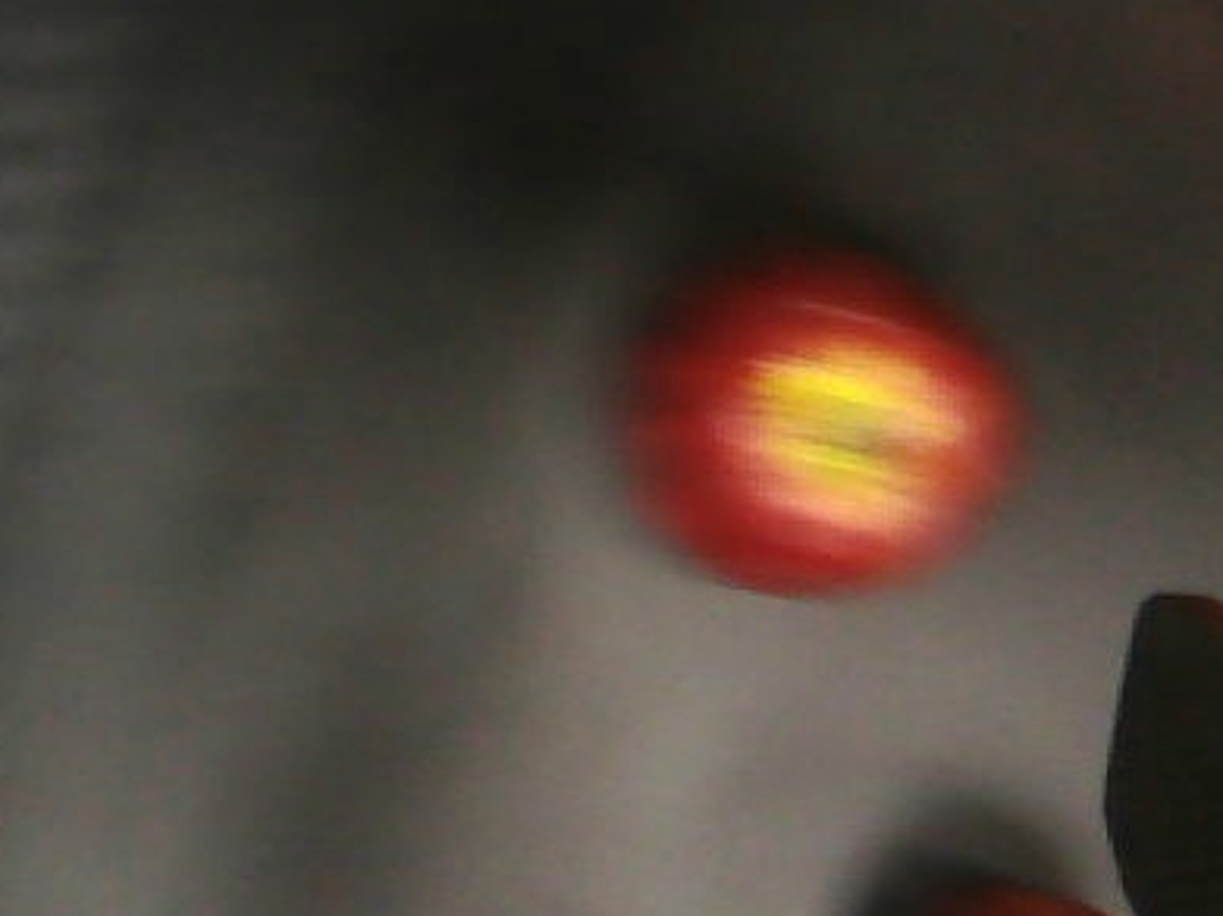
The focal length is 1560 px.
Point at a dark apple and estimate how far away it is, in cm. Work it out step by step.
Position in the image: (823, 421)
Opposite edges: (706, 563), (918, 291)
Size in the image = sqrt((918 - 706)^2 + (563 - 291)^2) = 345 px
Actual size ≈ 7.0 cm
Distance = focal length * actual size / size in the image = 1560 * 7.0 / 345 = 31.7 cm
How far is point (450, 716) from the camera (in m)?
0.36
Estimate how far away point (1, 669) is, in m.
0.35
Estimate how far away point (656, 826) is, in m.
0.36
